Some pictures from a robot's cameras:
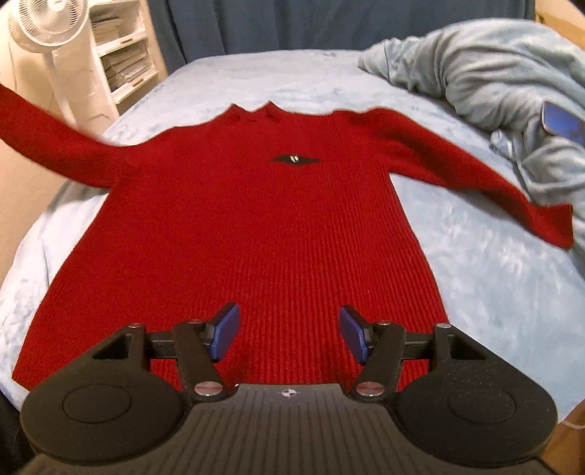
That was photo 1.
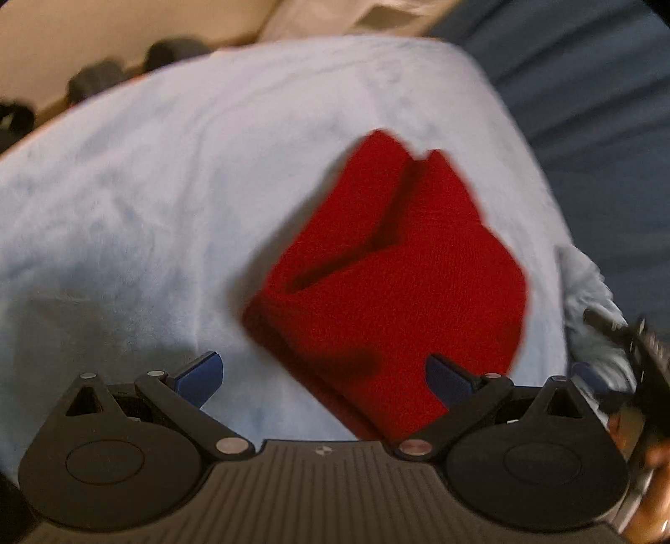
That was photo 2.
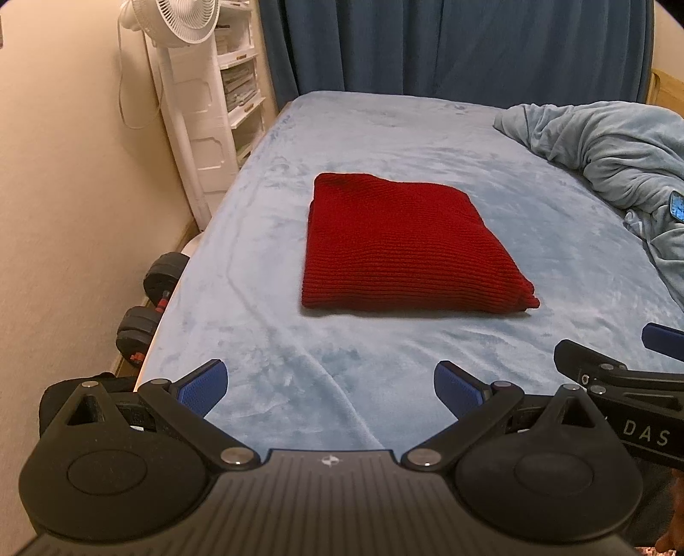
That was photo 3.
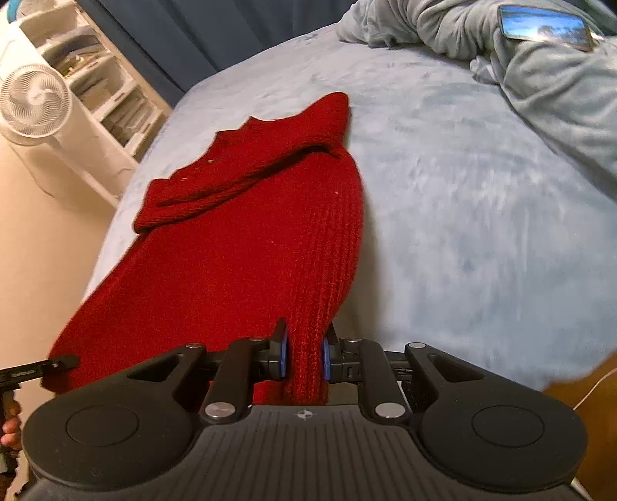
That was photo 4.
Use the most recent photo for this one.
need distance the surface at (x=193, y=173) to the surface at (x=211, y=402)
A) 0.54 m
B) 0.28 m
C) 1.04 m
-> A
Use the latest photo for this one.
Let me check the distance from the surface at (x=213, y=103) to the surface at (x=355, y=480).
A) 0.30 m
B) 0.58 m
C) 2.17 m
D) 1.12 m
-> D
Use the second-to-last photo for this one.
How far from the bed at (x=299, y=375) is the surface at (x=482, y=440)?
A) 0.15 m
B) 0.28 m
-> B
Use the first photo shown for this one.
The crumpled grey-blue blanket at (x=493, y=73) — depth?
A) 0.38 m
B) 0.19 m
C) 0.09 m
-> A
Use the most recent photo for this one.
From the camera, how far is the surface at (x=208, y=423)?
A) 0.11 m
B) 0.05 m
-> B
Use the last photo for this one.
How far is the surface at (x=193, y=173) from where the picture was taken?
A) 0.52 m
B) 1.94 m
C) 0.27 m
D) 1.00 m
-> A
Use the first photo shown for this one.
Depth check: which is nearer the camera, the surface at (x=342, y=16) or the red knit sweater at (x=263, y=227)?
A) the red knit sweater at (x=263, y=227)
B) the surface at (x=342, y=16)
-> A
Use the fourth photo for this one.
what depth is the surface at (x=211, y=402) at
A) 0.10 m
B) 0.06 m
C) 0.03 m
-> B
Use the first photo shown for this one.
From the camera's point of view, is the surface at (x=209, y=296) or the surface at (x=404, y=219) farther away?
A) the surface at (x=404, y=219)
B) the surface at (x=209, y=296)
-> A
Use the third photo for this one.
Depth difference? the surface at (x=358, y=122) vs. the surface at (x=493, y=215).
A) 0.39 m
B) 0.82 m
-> A
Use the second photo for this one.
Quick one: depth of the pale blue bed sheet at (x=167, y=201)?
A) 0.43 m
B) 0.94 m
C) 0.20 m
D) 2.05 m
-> C
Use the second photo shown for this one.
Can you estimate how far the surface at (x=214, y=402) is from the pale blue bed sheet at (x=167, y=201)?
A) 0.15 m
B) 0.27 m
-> A
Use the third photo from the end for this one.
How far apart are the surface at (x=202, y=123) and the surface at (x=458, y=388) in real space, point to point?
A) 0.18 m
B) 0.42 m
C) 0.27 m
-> C
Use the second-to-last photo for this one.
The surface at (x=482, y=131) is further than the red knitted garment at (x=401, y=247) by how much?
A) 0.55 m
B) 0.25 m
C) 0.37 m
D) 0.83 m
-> A
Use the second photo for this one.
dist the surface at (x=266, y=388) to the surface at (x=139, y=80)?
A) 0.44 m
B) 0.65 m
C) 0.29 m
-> C
